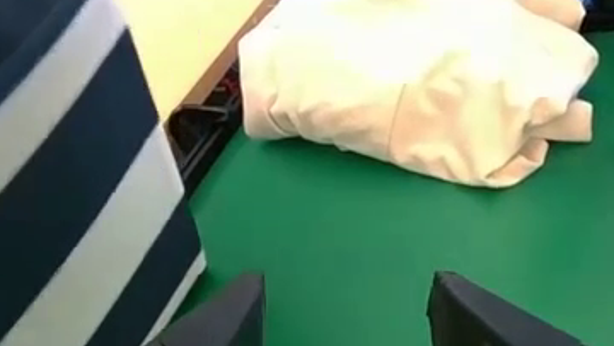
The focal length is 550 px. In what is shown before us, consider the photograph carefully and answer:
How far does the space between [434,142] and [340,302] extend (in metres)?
0.15

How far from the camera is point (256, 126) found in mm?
548

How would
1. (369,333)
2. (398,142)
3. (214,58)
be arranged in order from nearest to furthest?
(369,333), (398,142), (214,58)

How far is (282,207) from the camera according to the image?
0.49 meters

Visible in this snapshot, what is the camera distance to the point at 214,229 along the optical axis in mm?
500

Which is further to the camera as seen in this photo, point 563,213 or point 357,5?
point 357,5

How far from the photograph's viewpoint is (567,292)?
0.35m

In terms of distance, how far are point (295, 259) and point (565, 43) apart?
27.4 cm

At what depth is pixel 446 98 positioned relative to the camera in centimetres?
43.2

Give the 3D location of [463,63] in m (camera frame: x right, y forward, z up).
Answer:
(0.118, 0.429, 0.082)

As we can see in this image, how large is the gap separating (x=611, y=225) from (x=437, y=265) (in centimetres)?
11.7

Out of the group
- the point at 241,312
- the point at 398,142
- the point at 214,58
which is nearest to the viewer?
the point at 241,312

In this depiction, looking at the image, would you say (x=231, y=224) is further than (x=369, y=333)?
Yes

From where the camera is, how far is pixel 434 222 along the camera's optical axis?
424mm

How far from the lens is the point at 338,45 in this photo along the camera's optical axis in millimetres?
486

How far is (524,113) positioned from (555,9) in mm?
148

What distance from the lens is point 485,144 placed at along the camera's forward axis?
1.380 feet

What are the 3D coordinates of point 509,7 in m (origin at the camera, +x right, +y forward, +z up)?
(0.169, 0.479, 0.139)

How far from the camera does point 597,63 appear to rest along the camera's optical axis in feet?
1.62

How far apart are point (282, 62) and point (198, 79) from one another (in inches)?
8.53

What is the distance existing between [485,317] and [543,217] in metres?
0.34

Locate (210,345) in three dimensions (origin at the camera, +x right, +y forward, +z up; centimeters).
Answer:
(-1.3, 7.2, -2.3)

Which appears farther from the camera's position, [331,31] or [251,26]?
[251,26]
